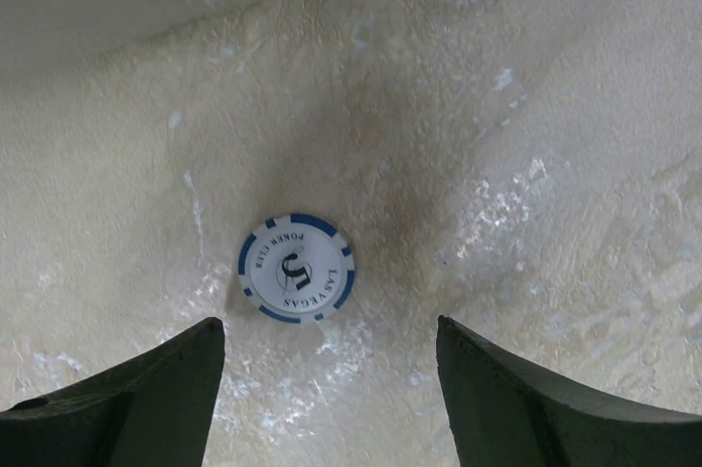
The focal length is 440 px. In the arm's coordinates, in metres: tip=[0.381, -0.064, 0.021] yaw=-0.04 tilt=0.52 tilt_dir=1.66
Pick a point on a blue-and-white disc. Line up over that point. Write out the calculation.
Blue-and-white disc: pixel (296, 261)
Where the gripper would land: (331, 316)
Offset right in the image ≈ -0.012 m
Offset up in the image ≈ 0.022 m
Image right, in the arm's axes = (cos(yaw), sin(yaw)) = (cos(-0.04), sin(-0.04)) = (0.999, -0.040)
Image up, in the arm's axes = (-sin(yaw), cos(yaw)) = (0.040, 0.999)
Move = offset right × image right + offset up × image up = -0.012 × (0.999, -0.040) + 0.022 × (0.040, 0.999) = (-0.011, 0.022) m
New position = tip + move = (0.381, -0.064) + (-0.011, 0.022) = (0.370, -0.042) m
Distance to move = √((-0.011)² + 0.022²) = 0.025 m
Lined up to begin with (within 0.02 m)? 0.025 ≥ 0.02, so no
